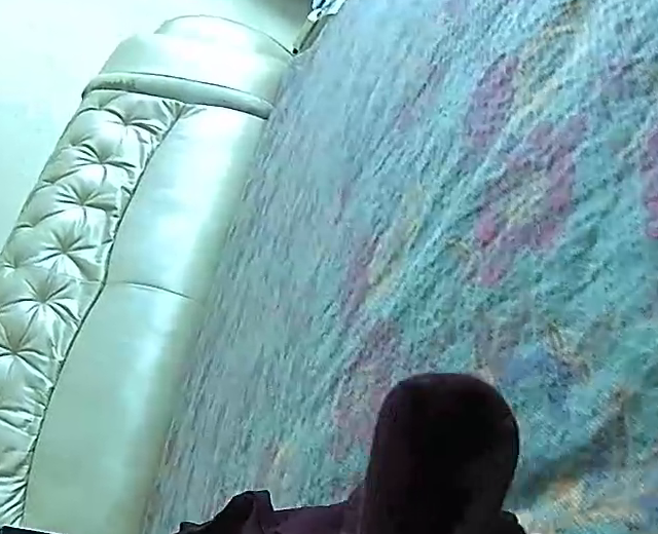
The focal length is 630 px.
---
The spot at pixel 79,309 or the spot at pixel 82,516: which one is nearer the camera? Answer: The spot at pixel 82,516
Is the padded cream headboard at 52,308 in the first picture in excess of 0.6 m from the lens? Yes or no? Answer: Yes
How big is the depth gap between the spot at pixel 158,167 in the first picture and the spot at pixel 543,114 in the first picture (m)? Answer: 1.32 m
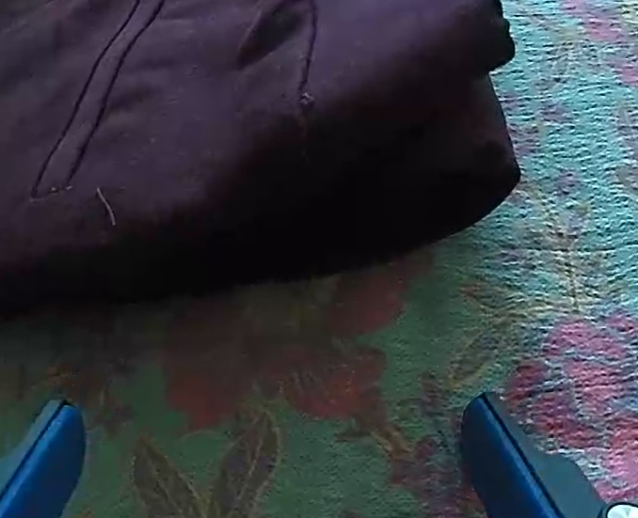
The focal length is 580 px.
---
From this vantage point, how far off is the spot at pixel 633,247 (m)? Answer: 0.14 m
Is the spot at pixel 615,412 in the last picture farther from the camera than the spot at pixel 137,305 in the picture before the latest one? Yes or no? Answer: No
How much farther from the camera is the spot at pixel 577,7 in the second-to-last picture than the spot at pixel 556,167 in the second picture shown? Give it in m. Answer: 0.12 m
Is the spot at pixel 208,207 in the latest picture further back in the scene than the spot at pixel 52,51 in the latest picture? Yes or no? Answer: No
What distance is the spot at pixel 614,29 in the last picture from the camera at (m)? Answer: 0.17 m
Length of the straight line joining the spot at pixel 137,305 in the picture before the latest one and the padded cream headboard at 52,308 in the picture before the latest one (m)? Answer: 0.21 m
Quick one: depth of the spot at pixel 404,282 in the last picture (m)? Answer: 0.14 m
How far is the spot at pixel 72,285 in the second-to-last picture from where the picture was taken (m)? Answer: 1.38 m
